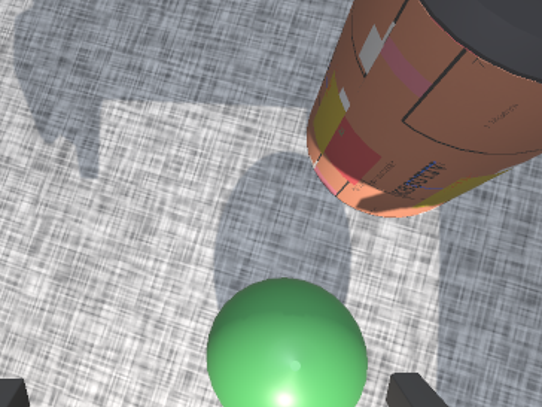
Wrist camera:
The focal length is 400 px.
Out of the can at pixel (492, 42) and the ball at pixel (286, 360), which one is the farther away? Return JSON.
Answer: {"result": "ball"}
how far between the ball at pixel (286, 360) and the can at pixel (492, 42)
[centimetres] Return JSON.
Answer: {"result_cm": 8.8}
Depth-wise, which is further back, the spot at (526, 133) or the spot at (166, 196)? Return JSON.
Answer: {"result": "spot at (166, 196)"}
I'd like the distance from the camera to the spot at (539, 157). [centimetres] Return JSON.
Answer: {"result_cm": 20.4}
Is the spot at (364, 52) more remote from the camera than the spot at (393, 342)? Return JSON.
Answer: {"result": false}
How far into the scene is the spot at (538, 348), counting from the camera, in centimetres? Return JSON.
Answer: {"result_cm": 18.1}
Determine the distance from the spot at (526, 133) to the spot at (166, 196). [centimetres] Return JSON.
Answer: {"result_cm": 13.2}
